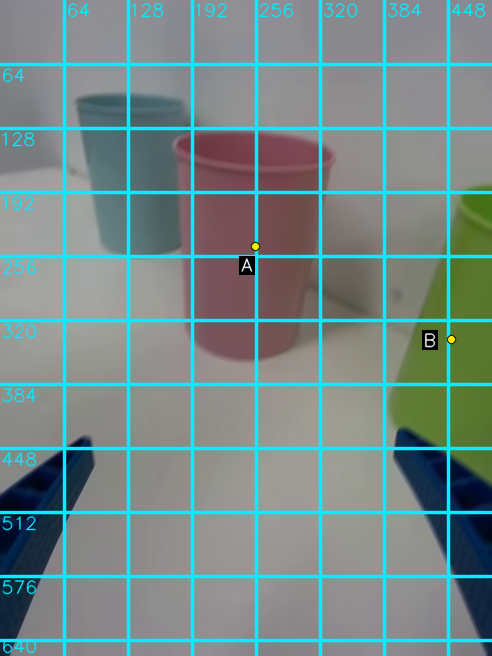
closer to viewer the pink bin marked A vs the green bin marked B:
the green bin
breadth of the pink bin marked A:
14.3cm
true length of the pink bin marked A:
26.6cm
